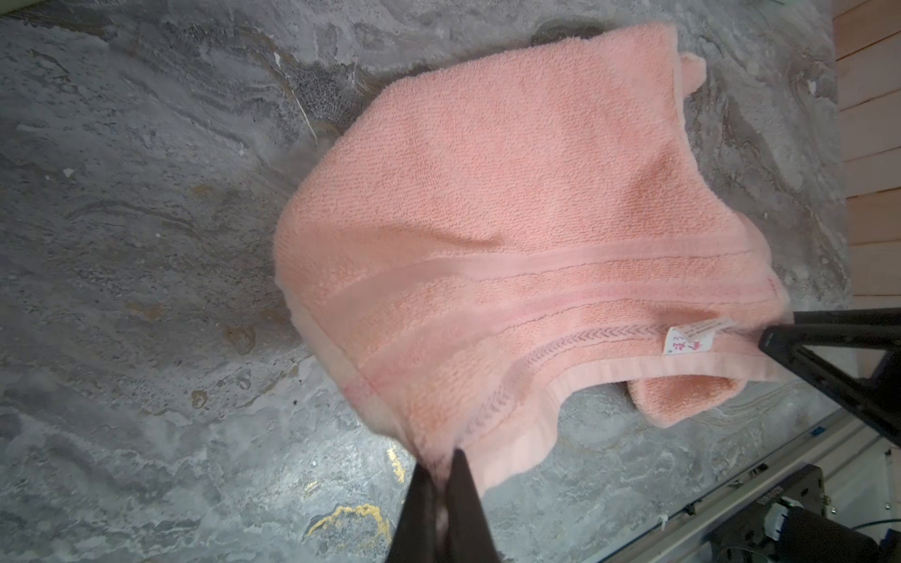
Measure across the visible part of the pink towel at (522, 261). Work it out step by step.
Actual size ≈ 20.8 cm
Edge pixels: (453, 66), (569, 394)
Size in the image = sqrt((569 - 453)^2 + (394 - 66)^2) = 348 px
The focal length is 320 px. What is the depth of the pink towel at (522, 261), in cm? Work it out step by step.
Distance from the camera = focal length * actual size / size in the image = 320 * 20.8 / 348 = 19.1 cm
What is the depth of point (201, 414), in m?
0.162
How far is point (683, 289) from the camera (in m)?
0.208
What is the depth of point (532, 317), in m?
0.196
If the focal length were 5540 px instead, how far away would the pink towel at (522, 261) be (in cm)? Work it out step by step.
Distance from the camera = focal length * actual size / size in the image = 5540 * 20.8 / 348 = 331.1 cm
